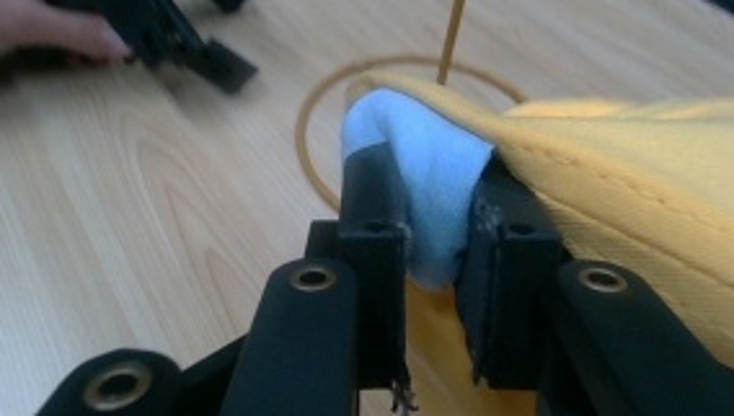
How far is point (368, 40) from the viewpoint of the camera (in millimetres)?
407

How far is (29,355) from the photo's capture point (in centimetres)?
24.6

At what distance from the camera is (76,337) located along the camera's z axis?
25.3 centimetres

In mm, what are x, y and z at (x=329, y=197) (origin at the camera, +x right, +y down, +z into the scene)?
(-21, -6, 309)

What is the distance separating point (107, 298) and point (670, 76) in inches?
15.75

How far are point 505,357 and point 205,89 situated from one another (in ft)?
1.048

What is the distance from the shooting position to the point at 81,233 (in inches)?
11.27

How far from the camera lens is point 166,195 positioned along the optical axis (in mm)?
305

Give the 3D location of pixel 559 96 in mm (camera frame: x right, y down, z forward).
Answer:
(133, -77, 383)

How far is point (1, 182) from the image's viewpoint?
302 millimetres

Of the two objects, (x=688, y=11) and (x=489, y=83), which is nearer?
(x=489, y=83)

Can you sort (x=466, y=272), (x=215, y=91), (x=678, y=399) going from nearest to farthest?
(x=678, y=399) → (x=466, y=272) → (x=215, y=91)

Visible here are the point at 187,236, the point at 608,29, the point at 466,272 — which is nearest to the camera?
the point at 466,272

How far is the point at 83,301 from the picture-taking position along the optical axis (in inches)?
10.38

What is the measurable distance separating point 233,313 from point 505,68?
10.13 inches

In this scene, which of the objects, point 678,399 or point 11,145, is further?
point 11,145

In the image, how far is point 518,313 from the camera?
8.0cm

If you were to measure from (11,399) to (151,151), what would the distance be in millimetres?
144

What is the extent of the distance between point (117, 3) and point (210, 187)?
11.1 cm

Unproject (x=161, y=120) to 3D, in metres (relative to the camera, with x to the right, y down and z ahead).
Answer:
(-0.125, -0.054, 0.340)

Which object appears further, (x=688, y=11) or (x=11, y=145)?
(x=688, y=11)

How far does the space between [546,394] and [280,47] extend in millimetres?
355

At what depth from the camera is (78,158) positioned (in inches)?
12.44
